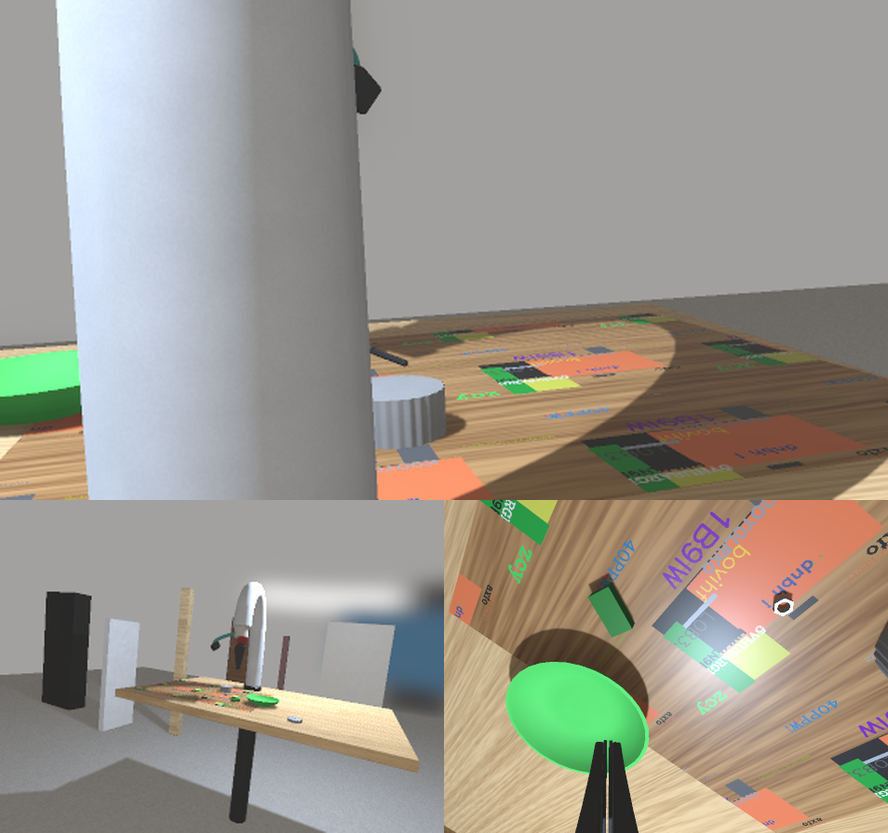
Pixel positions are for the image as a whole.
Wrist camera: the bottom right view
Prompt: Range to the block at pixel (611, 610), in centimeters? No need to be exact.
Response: approx. 19 centimeters

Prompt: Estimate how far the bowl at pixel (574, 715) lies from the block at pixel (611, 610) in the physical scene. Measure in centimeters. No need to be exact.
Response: approx. 12 centimeters

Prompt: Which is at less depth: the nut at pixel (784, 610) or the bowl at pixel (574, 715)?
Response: the nut

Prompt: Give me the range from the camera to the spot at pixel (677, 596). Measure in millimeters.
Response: approx. 196 millimeters

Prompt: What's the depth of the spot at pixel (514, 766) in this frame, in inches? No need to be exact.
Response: approx. 13 inches

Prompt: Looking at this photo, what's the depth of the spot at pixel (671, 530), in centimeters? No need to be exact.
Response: approx. 17 centimeters

